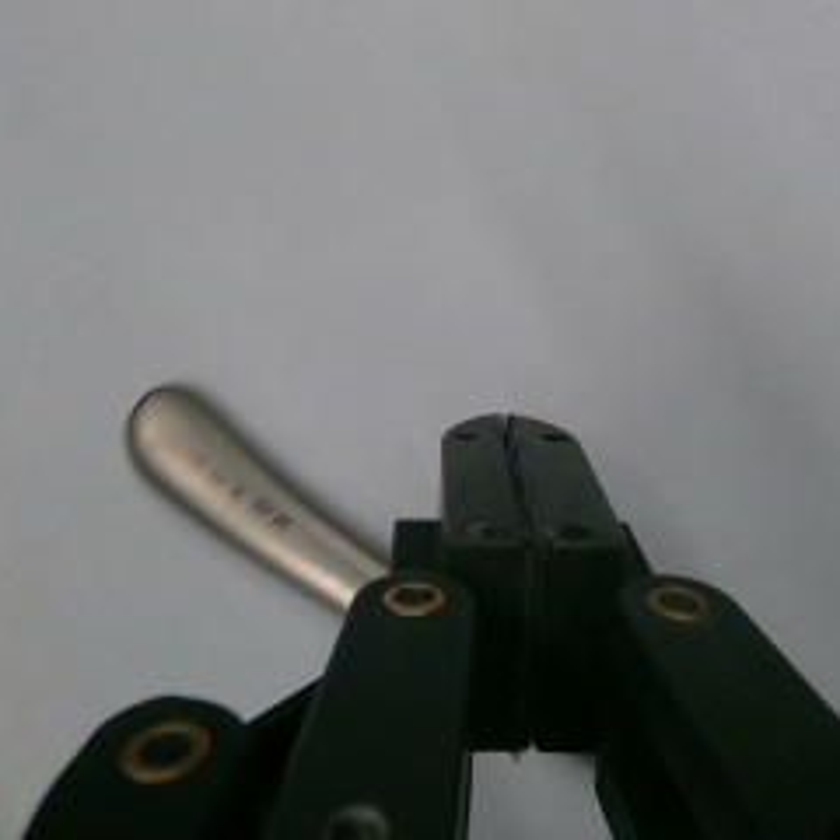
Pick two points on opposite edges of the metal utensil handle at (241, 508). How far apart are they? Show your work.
Physical span ≈ 1.3 cm
Edge pixels: (222, 530), (274, 473)
Span in the image = √((274 - 222)² + (530 - 473)²) = 77 px
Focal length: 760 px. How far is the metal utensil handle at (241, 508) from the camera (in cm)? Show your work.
Depth = focal length × physical span / span in the image = 760 × 1.3 / 77 = 12.8 cm
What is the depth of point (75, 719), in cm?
13.0
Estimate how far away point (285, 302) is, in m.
0.149
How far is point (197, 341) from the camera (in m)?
0.148
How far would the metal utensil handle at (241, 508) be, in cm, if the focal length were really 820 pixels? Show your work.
Depth = focal length × physical span / span in the image = 820 × 1.3 / 77 = 13.8 cm
